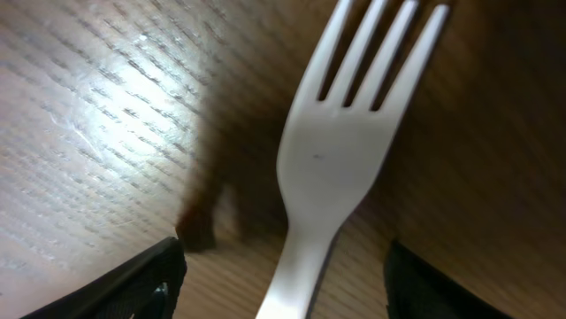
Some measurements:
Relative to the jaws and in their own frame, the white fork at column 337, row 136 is 1.5 cm to the right, 4.5 cm up and 0.1 cm back.
